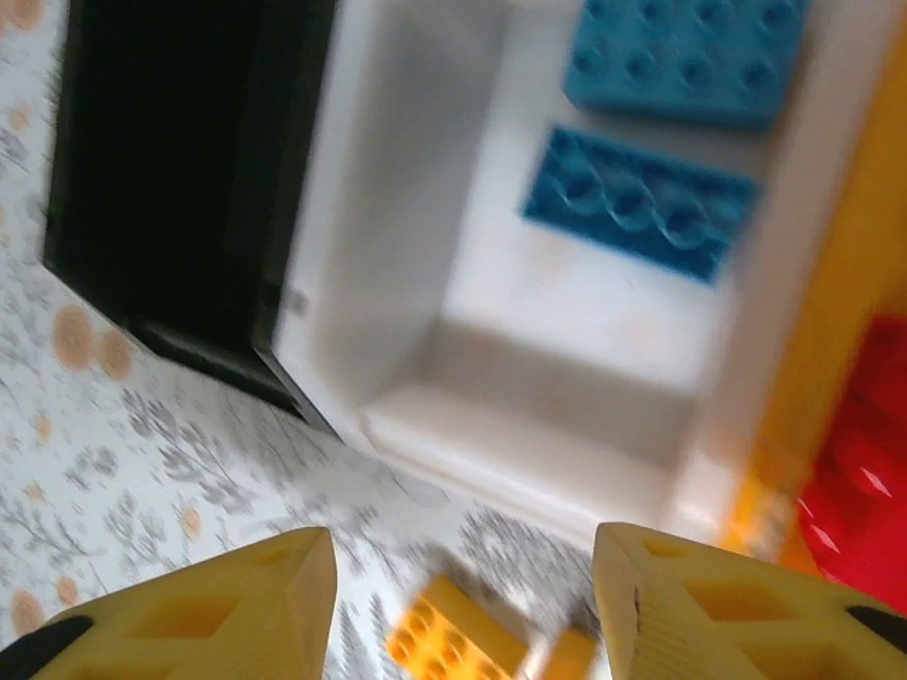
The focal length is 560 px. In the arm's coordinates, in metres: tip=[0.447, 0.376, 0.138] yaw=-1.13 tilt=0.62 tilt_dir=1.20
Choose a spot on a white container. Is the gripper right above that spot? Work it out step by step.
White container: at (425, 284)
Where the gripper would land: (596, 442)
Offset right in the image ~ -0.059 m
Offset up in the image ~ 0.055 m
Image right, in the arm's axes = (cos(yaw), sin(yaw)) = (cos(-1.13), sin(-1.13)) = (0.427, -0.904)
Image up, in the arm's axes = (-sin(yaw), cos(yaw)) = (0.904, 0.427)
Move = offset right * image right + offset up * image up = -0.059 * (0.427, -0.904) + 0.055 * (0.904, 0.427) = (0.025, 0.077) m
New position = tip + move = (0.447, 0.376) + (0.025, 0.077) = (0.472, 0.453) m
Length of the move = sqrt(0.025**2 + 0.077**2) = 0.081 m
Lined up (within 0.02 m)? 0.081 >= 0.02, so no
